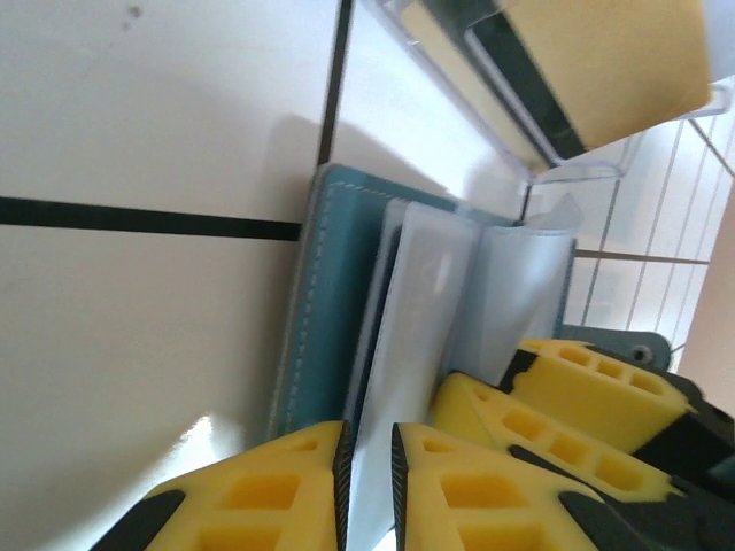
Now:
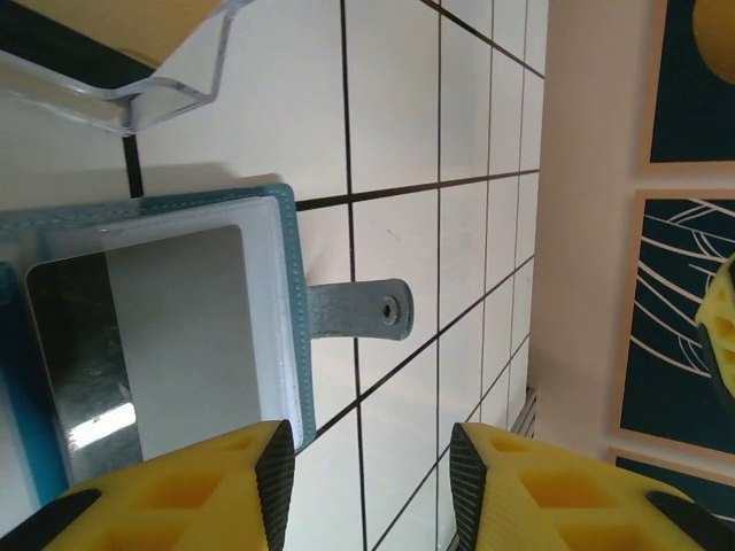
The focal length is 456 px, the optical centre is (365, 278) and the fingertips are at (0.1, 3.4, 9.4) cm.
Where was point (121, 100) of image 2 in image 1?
[550, 166]
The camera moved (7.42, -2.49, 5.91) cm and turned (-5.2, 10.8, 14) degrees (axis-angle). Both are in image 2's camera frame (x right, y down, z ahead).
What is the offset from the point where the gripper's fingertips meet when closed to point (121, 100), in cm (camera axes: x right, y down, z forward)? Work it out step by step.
In image 1: (550, 166)
Lens distortion: small
Without the rotation = (550, 166) rotated by (5.2, -10.8, -14) degrees = (425, 97)
Disparity in x = 425 - 121 = 304 px
Pixels from centre = 425 - 365 = 60 px
Depth = (focal length * move right - pixels from centre * move ahead) / disparity = (456 * 7.42 - 60 * 5.91) / 304 = (3383.52 - 354.6) / 304 = 3028.92 / 304 = 10.0 cm
Right of the camera = (x - centre x) * depth / focal length = (121 - 365) * 10.0 / 456 = -5.4 cm
Down from the camera = (y - centre y) * depth / focal length = (100 - 278) * 10.0 / 456 = -3.9 cm
From the fingertips = (right, down, depth) - fingertips = (-5.4, -3.9, 10.0) - (0.1, 3.4, 9.4) = (-5.5, -7.3, 0.6) cm
Would the fingertips close on that exact spot? no
